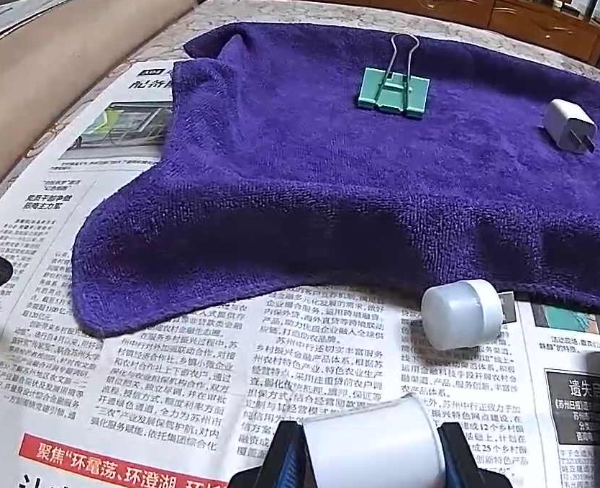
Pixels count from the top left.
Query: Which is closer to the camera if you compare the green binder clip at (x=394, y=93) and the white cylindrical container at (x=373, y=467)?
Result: the white cylindrical container
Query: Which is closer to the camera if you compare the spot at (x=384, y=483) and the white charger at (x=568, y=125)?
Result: the spot at (x=384, y=483)
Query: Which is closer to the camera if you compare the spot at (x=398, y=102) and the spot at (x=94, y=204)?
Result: the spot at (x=94, y=204)
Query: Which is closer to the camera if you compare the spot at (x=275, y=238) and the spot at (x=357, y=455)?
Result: the spot at (x=357, y=455)
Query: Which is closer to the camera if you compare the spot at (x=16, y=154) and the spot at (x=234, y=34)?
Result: the spot at (x=16, y=154)
